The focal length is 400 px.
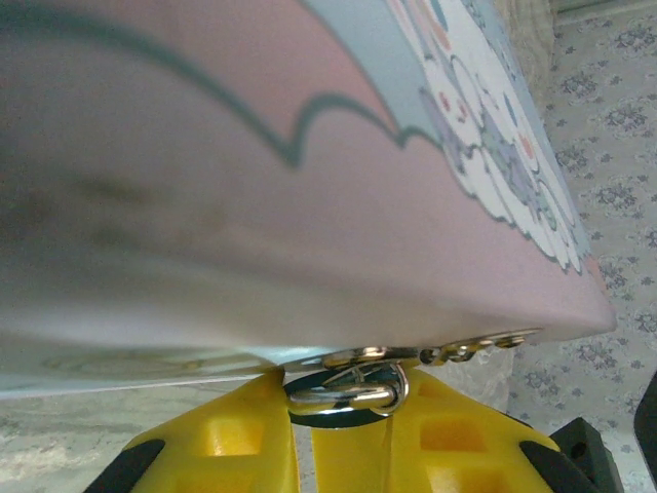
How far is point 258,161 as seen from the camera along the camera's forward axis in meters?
0.043

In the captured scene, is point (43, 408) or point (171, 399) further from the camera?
point (171, 399)

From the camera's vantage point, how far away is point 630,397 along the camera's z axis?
1.799ft

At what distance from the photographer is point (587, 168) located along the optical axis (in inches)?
23.77

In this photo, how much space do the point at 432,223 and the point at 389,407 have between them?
35mm

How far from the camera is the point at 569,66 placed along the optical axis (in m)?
0.630

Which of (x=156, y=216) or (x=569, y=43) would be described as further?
(x=569, y=43)

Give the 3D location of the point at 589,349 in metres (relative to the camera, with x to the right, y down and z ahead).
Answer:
(0.373, 0.149, 0.581)

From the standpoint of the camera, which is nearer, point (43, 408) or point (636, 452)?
point (43, 408)

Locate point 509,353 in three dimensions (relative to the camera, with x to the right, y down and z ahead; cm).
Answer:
(24.4, 14.8, 55.5)

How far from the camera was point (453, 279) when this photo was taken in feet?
0.205

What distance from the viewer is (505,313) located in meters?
0.075

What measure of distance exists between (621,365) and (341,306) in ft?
2.180

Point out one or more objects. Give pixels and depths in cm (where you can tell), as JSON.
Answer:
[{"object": "padlock", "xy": [348, 390], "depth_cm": 7.3}, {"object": "pink lid", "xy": [308, 226], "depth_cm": 4.5}, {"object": "hasp", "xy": [462, 347]}]

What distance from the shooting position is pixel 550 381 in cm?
60.6

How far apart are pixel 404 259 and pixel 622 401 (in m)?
0.667

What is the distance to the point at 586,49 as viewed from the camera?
2.027 ft

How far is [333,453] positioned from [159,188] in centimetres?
9.4
